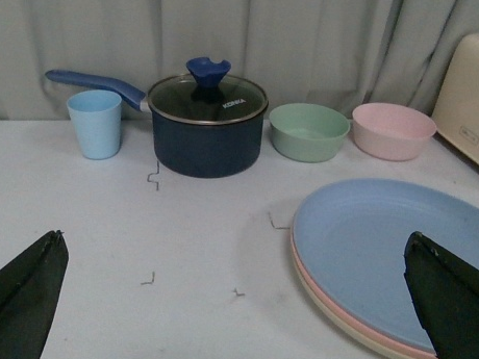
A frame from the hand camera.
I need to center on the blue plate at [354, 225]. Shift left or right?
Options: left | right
right
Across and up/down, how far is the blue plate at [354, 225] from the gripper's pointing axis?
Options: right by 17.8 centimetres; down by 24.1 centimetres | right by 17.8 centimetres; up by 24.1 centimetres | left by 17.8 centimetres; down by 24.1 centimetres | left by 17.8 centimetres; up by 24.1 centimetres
right by 17.8 centimetres; down by 24.1 centimetres
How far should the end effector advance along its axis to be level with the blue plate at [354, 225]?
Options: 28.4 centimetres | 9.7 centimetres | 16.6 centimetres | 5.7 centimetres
28.4 centimetres
